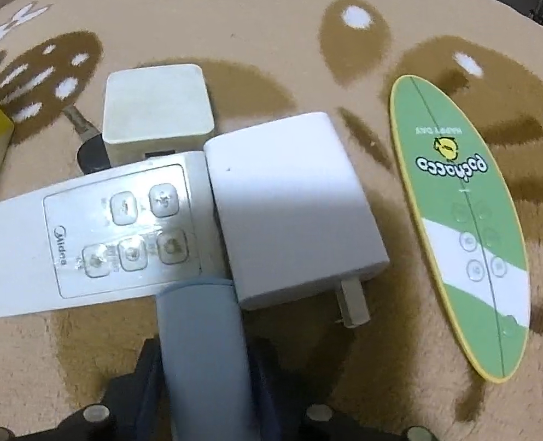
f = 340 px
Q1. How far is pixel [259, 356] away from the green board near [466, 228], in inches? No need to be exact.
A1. about 4 in

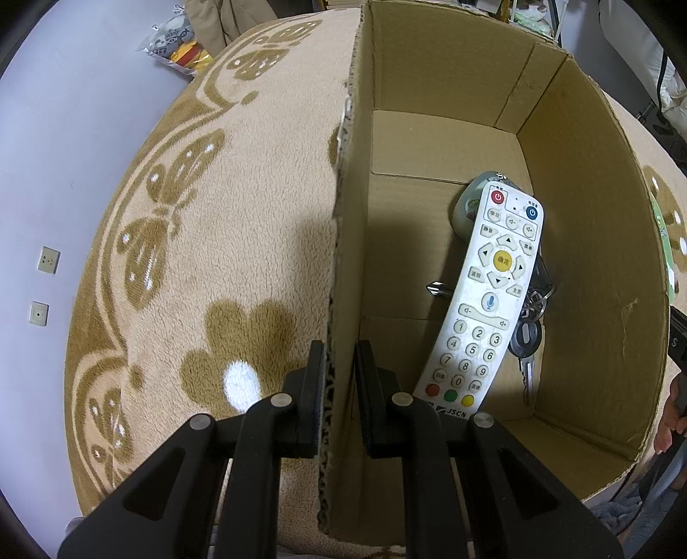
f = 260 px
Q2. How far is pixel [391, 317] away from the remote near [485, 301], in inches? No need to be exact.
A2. about 2 in

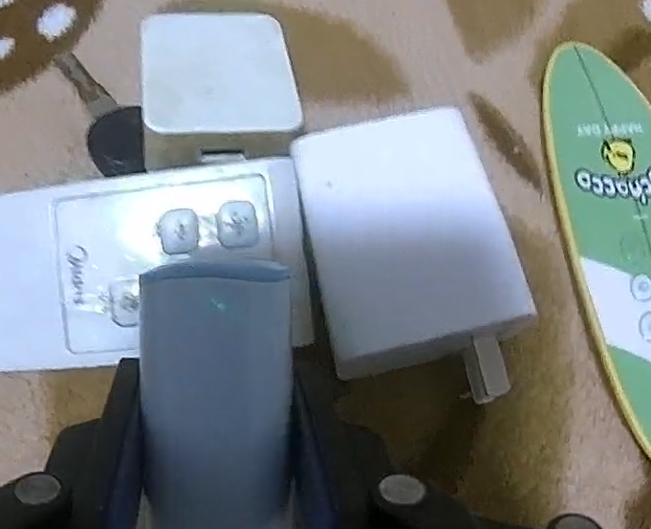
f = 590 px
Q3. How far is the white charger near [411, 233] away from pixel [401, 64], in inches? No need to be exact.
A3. about 3 in

